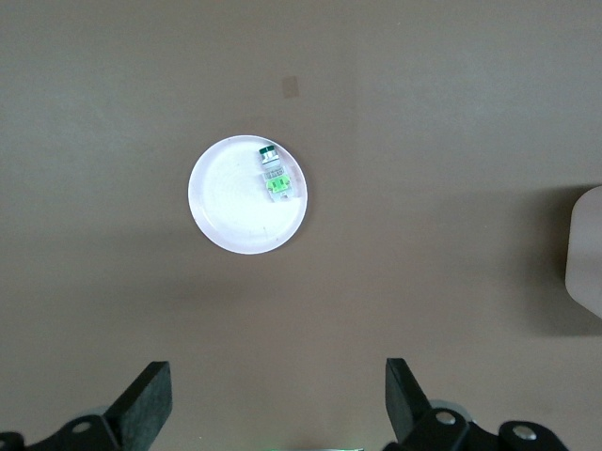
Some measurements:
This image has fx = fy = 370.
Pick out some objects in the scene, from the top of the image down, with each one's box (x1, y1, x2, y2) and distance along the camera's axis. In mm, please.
white round plate: [188, 135, 308, 255], 584 mm
small clear bottle: [259, 146, 294, 202], 548 mm

